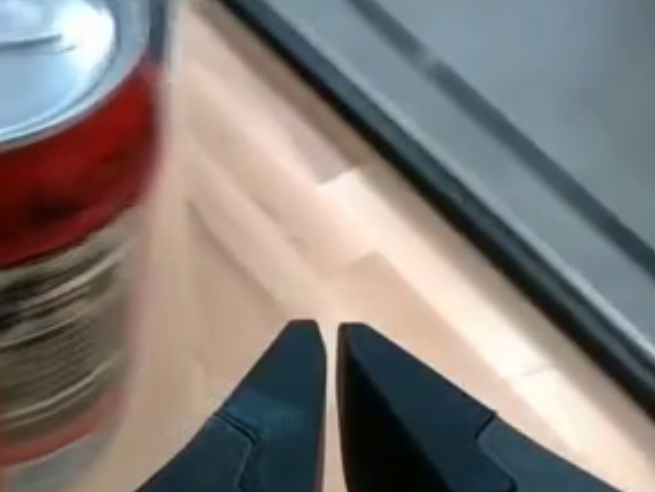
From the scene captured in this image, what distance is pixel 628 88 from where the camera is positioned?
2.107 metres

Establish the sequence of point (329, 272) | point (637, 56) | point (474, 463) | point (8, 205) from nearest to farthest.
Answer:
1. point (474, 463)
2. point (8, 205)
3. point (329, 272)
4. point (637, 56)

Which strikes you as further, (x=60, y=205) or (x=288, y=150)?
(x=288, y=150)

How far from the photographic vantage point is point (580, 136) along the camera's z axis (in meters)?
1.935

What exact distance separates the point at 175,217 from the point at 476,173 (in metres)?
1.574

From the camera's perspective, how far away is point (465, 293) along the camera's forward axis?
1.450 ft

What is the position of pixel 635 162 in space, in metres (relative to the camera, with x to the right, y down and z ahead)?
(0.767, -0.210, 1.920)

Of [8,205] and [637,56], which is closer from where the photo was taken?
[8,205]

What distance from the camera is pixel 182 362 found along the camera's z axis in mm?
218

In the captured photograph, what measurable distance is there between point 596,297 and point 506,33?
6.033 feet

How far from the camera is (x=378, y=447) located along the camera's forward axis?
8.3 cm

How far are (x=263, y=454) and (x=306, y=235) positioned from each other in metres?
0.372

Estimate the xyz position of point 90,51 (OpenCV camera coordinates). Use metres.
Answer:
(-0.032, -0.027, 0.100)

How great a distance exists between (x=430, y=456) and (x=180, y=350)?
0.161 metres

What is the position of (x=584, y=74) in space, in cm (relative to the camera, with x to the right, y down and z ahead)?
(70.6, -47.2, 210.1)

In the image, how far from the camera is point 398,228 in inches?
18.04

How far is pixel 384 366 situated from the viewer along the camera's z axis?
0.293 feet

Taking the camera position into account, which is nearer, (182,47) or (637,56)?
(182,47)

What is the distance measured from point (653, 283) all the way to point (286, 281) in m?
1.463

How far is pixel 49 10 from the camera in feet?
0.337

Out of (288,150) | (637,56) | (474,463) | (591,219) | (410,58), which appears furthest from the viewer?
(637,56)

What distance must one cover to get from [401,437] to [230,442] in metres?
0.017

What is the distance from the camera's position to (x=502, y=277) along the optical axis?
1.494 feet
